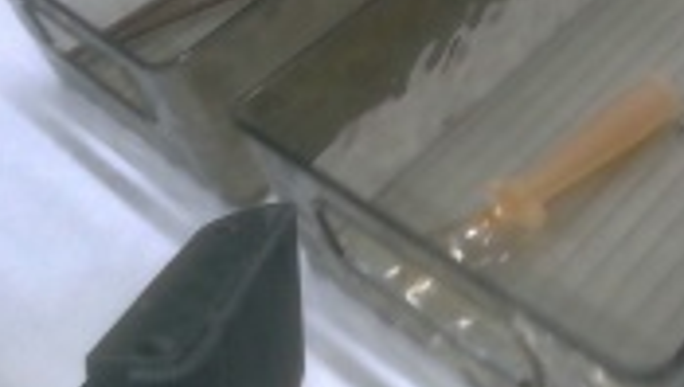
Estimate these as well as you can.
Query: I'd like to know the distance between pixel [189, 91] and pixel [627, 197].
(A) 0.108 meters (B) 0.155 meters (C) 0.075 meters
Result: B
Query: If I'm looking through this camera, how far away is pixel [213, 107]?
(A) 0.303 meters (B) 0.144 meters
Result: A
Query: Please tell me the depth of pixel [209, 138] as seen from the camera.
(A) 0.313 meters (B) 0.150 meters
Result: A
